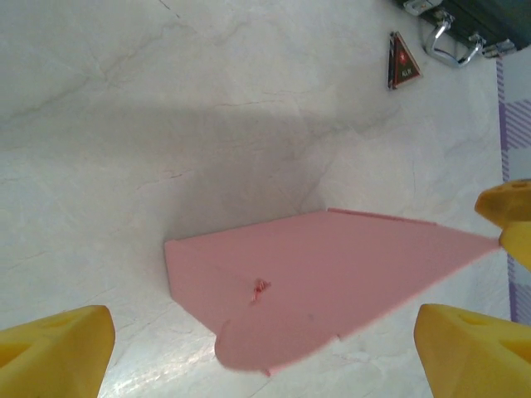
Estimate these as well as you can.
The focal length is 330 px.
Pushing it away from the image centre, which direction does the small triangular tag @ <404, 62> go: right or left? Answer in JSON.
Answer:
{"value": "right"}
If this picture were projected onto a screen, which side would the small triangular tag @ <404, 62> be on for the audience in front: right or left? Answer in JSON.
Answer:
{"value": "right"}
